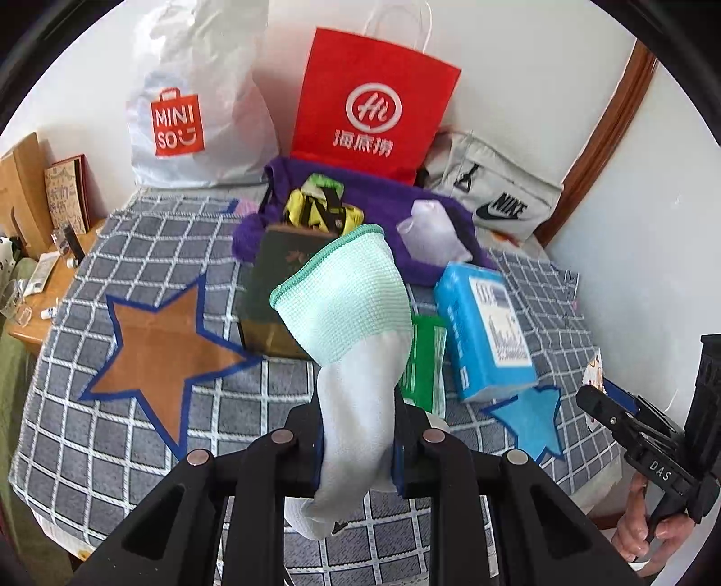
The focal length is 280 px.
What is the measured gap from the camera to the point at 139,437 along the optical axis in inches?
6.63

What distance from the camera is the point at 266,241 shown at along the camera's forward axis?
253mm

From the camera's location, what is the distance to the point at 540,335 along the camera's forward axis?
369mm

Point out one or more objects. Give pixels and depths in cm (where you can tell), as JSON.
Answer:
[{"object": "sock", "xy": [356, 361], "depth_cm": 9.7}, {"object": "bed", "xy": [253, 406], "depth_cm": 22.1}, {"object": "wooden bench", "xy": [42, 297]}, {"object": "red paper bag", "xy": [374, 104], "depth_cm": 33.3}, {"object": "clear plastic bag", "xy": [431, 235]}, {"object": "green packet", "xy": [424, 361], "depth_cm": 27.2}]

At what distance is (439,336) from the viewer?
28.7cm

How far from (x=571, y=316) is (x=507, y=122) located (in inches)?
17.84

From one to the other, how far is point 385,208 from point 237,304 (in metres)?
0.295

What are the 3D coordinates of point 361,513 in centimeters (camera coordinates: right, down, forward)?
(0.4, 17.0, 19.1)

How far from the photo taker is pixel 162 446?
6.82 inches

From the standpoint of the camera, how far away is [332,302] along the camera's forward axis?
117 mm

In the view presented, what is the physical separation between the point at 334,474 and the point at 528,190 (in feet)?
2.015

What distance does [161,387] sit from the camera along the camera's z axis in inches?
7.90

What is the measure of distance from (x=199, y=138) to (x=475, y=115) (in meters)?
0.529

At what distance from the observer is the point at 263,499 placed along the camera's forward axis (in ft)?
0.172

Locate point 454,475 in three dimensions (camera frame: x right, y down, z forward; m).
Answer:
(0.026, 0.043, 0.061)

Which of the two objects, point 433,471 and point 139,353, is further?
point 139,353

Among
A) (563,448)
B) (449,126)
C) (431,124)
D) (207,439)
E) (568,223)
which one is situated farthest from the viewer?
(568,223)

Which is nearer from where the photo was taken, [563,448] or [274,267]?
[274,267]
